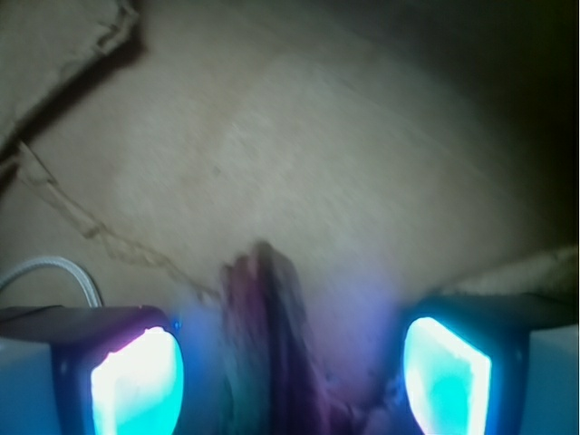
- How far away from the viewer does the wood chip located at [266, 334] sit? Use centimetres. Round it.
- 7 centimetres
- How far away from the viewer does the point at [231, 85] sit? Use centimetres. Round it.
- 7 centimetres
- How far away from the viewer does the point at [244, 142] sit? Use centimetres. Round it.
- 7 centimetres
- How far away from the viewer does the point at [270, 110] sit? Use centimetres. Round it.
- 7 centimetres
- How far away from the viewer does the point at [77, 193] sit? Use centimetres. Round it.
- 6 centimetres
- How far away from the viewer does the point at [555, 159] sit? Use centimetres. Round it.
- 7 centimetres
